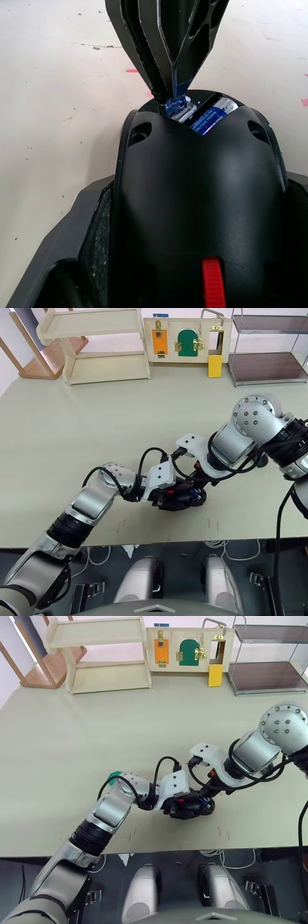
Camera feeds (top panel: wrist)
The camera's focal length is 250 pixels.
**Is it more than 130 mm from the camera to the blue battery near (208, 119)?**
no

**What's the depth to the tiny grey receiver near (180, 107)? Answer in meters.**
That's 0.096 m.

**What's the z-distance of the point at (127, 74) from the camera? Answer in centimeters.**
Roughly 14.0 cm from the viewpoint.

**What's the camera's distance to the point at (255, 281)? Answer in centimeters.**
I'd say 6.5 cm.

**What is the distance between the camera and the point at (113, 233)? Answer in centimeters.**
Looks like 7.6 cm.

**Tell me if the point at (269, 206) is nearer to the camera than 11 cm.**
yes

